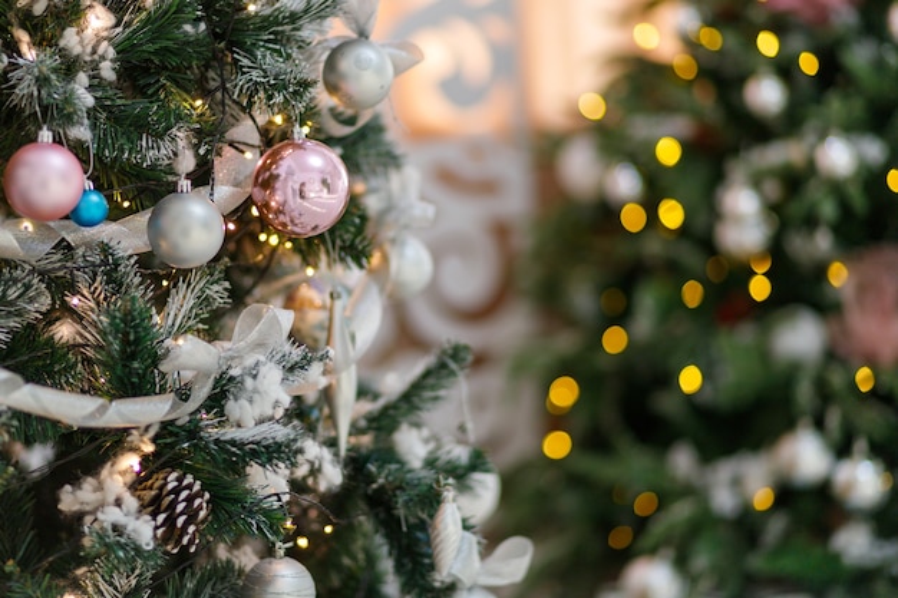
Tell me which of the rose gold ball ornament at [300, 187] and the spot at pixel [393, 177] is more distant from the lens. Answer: the spot at pixel [393, 177]
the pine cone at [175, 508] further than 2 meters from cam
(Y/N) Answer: N
